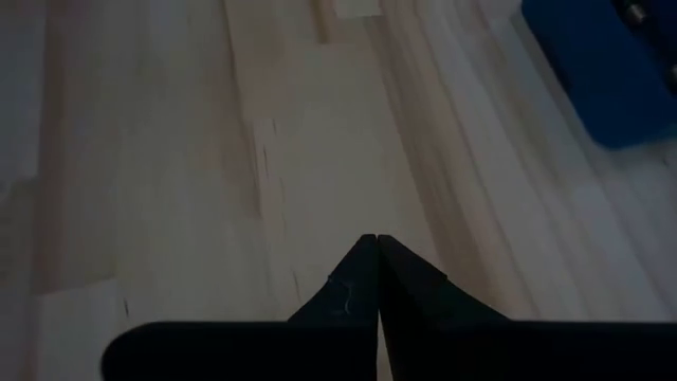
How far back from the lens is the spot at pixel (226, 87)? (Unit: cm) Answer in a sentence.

The spot at pixel (226, 87) appears at a camera distance of 26.4 cm.

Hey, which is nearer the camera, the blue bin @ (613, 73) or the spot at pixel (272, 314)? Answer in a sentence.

In this photo, of the blue bin @ (613, 73) and the spot at pixel (272, 314), the one closer to the camera is the spot at pixel (272, 314).

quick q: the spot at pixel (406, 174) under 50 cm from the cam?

yes

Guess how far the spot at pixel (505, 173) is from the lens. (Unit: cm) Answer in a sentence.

The range from the camera to the spot at pixel (505, 173) is 26.1 cm.

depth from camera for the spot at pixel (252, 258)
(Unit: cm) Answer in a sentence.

From the lens, the spot at pixel (252, 258) is about 21.9 cm away.

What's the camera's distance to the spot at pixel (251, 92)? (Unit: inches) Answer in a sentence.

In this image, the depth of the spot at pixel (251, 92) is roughly 10.4 in.

